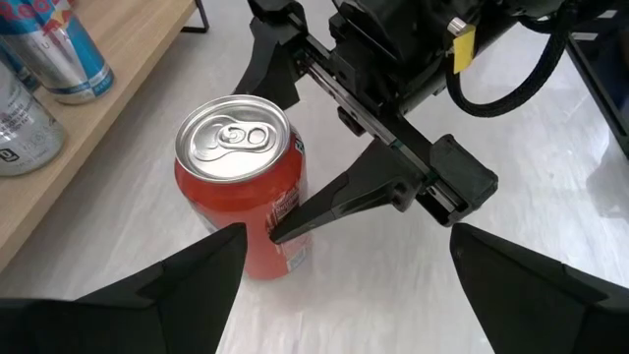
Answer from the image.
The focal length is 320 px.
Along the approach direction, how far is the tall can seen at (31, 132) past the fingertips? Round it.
about 5in
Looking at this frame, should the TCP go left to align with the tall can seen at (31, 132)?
yes
